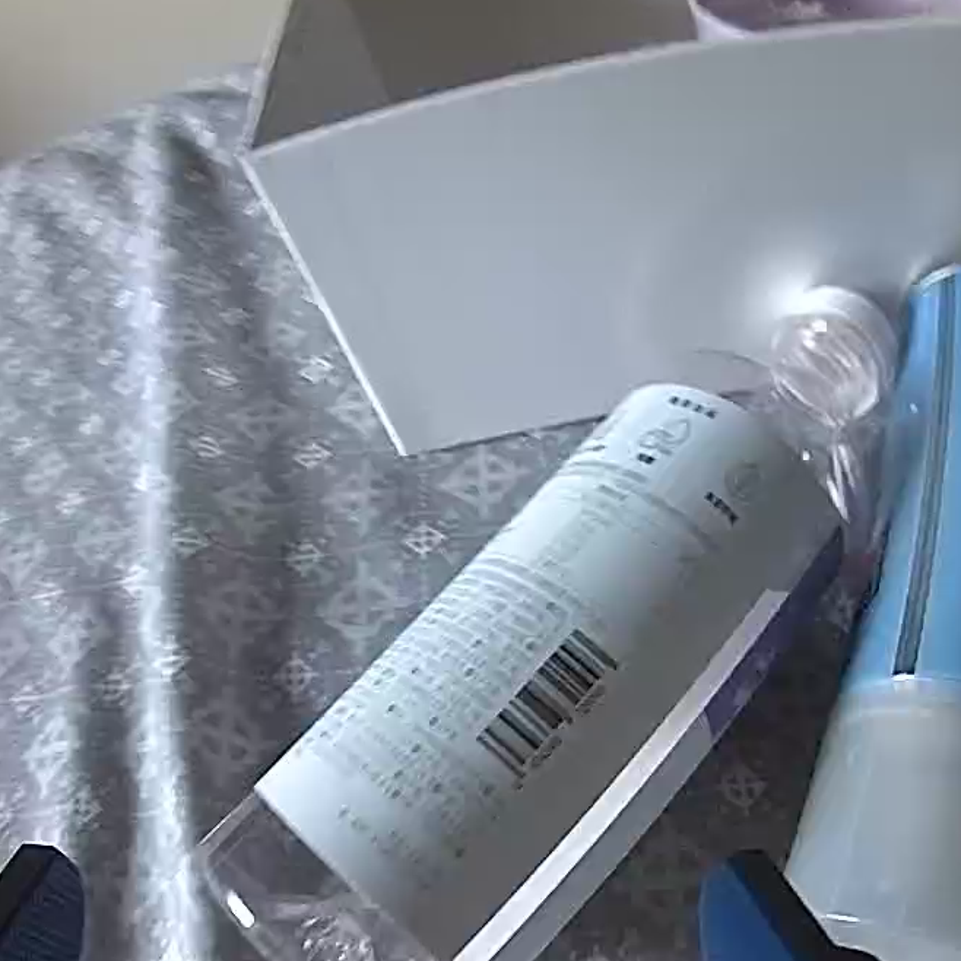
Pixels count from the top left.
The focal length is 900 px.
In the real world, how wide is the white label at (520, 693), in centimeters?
5
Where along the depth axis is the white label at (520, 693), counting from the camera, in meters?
0.15
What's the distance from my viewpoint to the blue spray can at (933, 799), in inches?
5
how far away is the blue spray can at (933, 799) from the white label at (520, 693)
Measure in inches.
3
